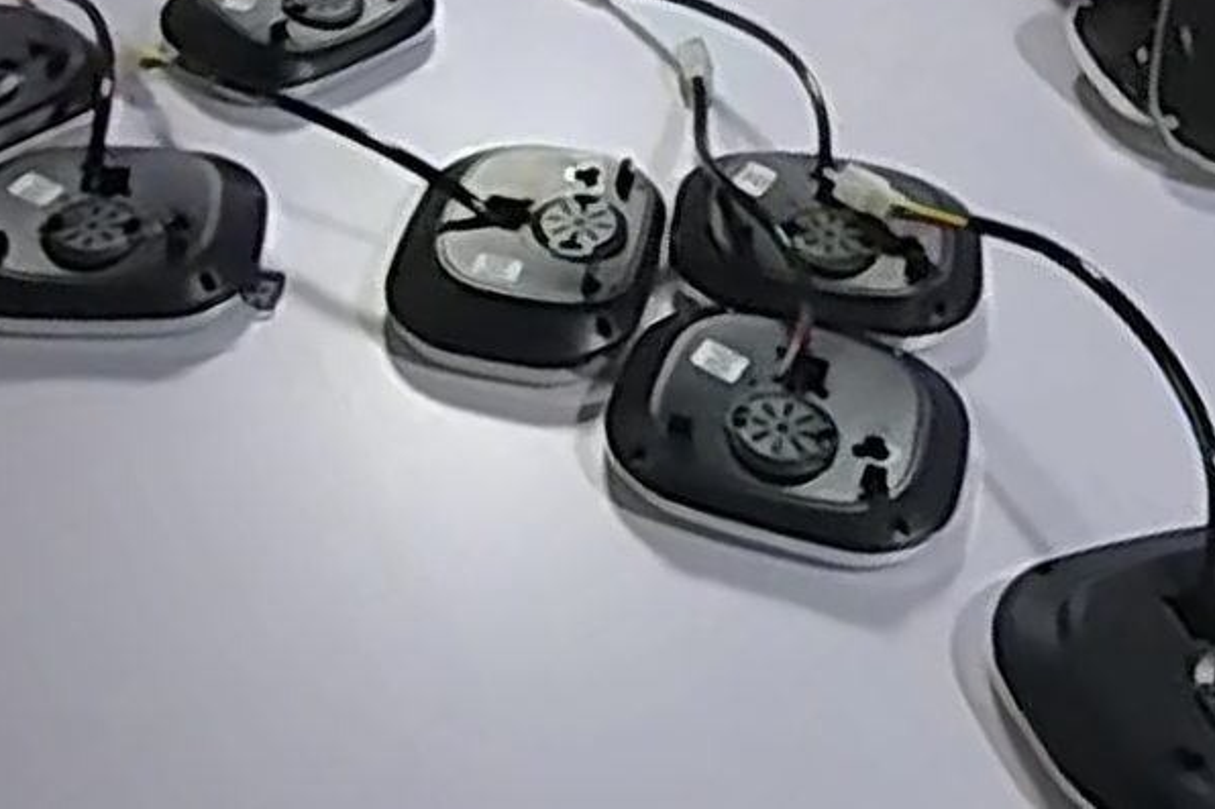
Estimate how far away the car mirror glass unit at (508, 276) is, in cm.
72.8
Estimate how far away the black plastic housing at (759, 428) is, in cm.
65.2
